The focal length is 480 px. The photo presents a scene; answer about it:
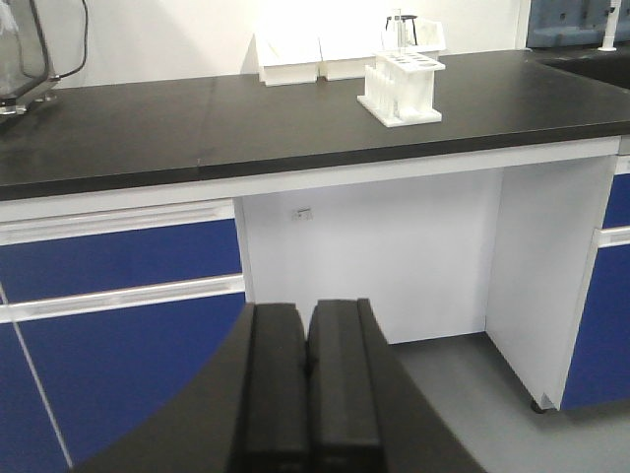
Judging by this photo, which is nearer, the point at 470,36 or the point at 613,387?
the point at 613,387

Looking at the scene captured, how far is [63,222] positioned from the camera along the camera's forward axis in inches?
30.32

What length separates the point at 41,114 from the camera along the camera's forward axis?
1095 mm

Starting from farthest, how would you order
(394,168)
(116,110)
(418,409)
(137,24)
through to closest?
(137,24) → (116,110) → (394,168) → (418,409)

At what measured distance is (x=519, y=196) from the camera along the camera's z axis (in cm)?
117.1

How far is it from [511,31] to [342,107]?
2.572 ft

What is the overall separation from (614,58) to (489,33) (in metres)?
0.338

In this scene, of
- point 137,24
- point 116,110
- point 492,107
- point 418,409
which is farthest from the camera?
point 137,24

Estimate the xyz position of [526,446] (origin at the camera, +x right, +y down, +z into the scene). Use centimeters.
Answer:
(50.9, 53.1, 112.1)

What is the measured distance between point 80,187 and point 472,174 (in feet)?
2.991

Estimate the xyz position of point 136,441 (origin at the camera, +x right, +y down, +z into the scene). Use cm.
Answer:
(-2.3, 3.1, 6.7)

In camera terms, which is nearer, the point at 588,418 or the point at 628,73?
the point at 588,418

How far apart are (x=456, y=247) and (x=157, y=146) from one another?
0.846 metres

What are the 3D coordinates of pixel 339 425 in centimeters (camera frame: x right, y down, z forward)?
(0.5, 3.2, 7.5)

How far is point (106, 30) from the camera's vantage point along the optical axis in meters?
1.312

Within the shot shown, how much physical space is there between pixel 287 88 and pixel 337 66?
14.2 centimetres

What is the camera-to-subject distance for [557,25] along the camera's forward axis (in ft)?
4.684

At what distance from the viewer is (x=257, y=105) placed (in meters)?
1.044

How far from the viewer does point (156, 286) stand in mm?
842

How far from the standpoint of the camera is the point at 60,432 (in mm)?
945

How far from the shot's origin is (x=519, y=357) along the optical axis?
1270mm

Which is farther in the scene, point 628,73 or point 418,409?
point 628,73

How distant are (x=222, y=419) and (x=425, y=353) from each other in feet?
4.698
